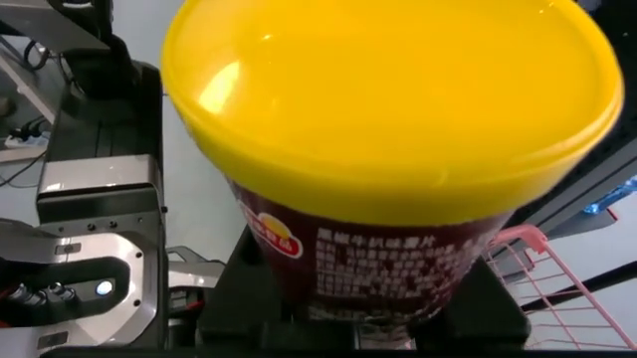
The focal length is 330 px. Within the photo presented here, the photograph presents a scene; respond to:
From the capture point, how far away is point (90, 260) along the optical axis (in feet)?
1.280

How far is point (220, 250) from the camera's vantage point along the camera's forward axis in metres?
1.166

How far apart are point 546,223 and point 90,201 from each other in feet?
2.362

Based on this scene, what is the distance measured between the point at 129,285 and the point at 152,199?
0.111 meters

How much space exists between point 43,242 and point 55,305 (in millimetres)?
78

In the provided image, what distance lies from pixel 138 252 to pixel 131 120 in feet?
0.649

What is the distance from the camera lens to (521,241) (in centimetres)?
54.3

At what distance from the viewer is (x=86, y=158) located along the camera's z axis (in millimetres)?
437

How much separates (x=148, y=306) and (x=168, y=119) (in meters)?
1.293

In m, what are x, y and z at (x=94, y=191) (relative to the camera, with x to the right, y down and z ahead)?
(-0.285, 0.016, 0.417)

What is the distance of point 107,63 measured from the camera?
0.436m

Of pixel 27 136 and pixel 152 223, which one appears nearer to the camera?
pixel 152 223

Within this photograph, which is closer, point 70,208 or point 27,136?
point 70,208

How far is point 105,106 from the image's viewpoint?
0.479m

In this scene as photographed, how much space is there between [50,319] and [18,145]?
1604 mm

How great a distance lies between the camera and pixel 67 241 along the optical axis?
1.308 ft

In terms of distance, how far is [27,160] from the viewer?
1525 millimetres

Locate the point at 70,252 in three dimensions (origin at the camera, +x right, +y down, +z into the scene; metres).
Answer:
(-0.297, 0.088, 0.393)

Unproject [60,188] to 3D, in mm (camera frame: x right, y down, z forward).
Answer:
(-325, 12, 412)

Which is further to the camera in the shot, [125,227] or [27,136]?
[27,136]

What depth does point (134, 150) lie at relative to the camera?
0.452 m
